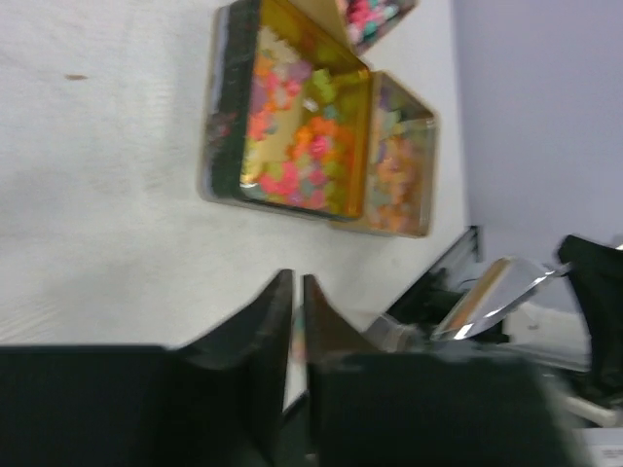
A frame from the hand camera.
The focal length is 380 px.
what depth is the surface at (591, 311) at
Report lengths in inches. 11.8 inches
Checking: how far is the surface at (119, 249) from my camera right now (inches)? 10.6 inches
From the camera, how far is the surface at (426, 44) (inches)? 25.2 inches
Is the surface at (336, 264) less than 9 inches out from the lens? no
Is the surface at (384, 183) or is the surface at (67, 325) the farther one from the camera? the surface at (384, 183)
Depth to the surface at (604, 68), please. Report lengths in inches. 25.4 inches
